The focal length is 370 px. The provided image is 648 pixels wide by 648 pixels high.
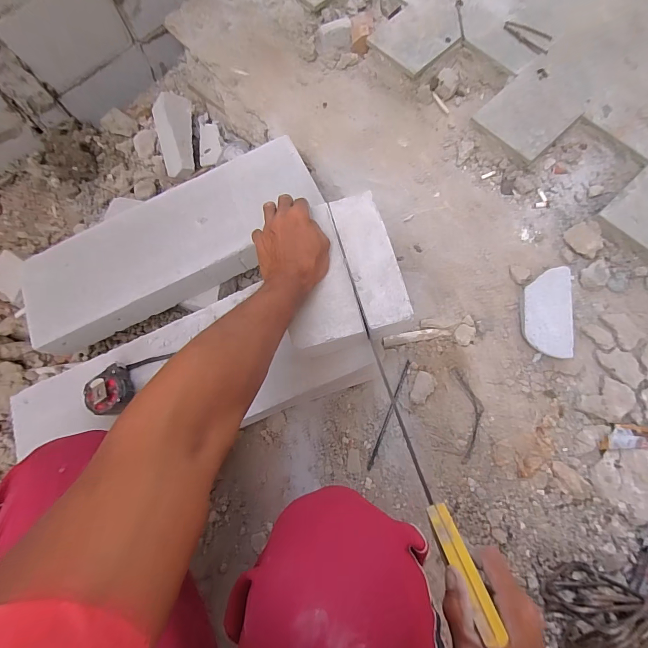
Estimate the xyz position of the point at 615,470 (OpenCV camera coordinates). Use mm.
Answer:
(446, 224, 561)

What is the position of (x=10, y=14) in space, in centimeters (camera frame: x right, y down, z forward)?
(-65.3, -64.3, 76.4)

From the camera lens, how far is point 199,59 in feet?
2.872

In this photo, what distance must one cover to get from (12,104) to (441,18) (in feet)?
3.275

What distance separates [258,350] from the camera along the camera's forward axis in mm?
339

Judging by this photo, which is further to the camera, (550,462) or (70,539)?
(550,462)

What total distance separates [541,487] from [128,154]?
112.0cm

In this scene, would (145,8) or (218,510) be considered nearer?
(218,510)

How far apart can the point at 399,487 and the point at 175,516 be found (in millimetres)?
480

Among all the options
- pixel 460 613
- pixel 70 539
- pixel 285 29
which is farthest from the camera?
pixel 285 29

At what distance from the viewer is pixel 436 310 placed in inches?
26.86

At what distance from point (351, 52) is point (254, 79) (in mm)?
227

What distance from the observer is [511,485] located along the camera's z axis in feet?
1.883

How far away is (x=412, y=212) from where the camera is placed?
0.730m

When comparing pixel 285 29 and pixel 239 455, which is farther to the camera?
pixel 285 29

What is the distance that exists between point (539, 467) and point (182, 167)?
938 millimetres

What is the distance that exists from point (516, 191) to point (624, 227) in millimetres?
190

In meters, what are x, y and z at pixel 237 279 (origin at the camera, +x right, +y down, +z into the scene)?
(-0.187, -0.097, 0.798)

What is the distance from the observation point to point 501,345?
0.637m

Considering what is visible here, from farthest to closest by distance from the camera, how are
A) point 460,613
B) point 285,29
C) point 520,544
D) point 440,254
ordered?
point 285,29, point 440,254, point 520,544, point 460,613

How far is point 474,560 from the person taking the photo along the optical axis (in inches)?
13.74

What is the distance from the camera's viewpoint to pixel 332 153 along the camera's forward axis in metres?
0.785

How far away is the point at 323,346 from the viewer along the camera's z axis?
54.2 centimetres
